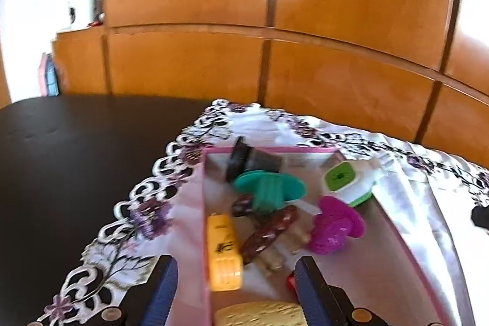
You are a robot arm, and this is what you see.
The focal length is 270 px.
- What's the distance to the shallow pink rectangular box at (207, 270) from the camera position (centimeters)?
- About 20.6 cm.
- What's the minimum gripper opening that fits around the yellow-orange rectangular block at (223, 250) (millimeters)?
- I'd estimate 26 mm.
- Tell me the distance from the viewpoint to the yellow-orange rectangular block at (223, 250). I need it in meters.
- Maybe 0.214 m.
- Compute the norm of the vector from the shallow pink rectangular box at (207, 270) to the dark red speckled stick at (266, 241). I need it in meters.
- About 0.051 m, straight-line.
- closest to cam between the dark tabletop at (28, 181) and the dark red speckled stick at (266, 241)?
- The dark red speckled stick is nearer.
